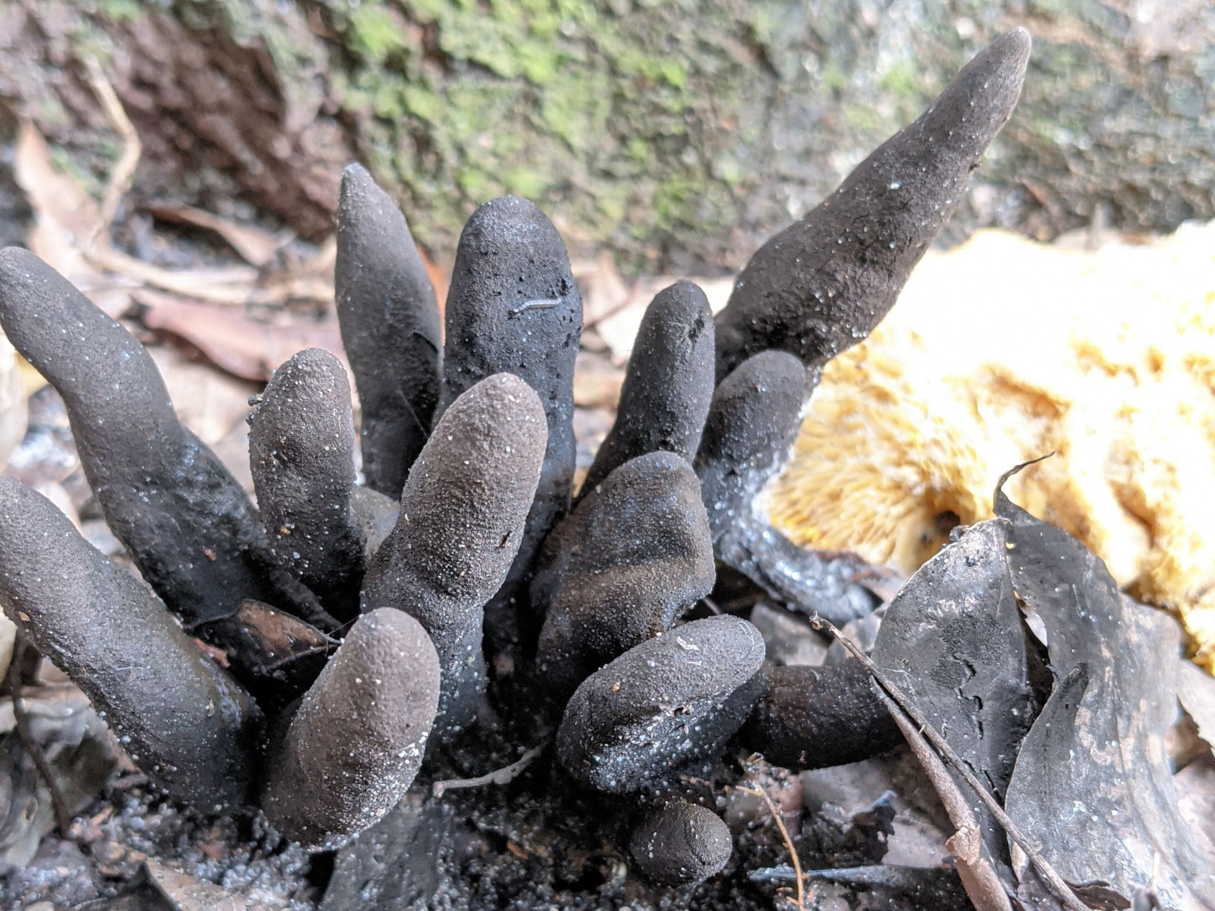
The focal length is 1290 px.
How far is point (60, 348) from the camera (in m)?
0.128
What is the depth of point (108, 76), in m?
0.225
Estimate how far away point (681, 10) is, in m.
0.235
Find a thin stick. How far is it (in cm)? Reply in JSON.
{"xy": [971, 781], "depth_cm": 12.2}
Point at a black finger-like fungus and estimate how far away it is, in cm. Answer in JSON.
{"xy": [529, 345], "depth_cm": 13.8}
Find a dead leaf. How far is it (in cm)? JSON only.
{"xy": [237, 335], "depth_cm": 22.1}
